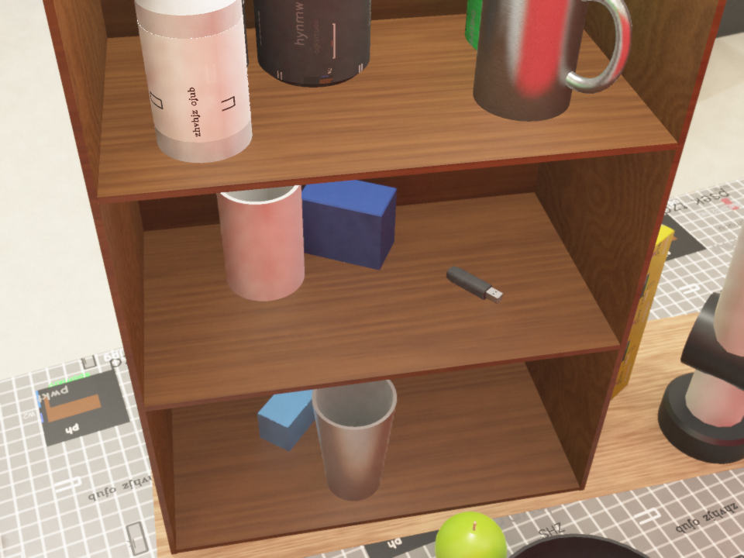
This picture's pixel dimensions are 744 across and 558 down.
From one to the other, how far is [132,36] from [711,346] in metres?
0.56

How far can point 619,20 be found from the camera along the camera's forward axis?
546mm

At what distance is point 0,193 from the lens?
227.4cm

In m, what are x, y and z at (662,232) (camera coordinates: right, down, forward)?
(0.259, -0.041, 0.798)

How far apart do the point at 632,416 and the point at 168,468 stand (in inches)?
18.01

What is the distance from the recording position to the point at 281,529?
791mm

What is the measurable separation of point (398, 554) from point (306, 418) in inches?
6.32

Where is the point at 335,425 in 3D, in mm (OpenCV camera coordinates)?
(-30, 121, 735)

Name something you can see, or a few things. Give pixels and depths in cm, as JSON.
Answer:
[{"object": "plug", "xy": [473, 284], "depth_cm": 74.3}, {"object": "mug", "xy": [539, 56], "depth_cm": 57.1}]

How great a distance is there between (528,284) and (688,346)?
0.17 m

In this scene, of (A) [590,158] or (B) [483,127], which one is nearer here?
(B) [483,127]

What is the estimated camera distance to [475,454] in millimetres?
858

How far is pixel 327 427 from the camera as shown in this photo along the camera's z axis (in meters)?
0.74

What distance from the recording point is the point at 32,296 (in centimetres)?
198.4

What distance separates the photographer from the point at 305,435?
2.859ft

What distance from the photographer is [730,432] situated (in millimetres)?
845

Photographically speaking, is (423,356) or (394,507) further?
(394,507)

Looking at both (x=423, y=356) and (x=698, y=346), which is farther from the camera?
(x=698, y=346)
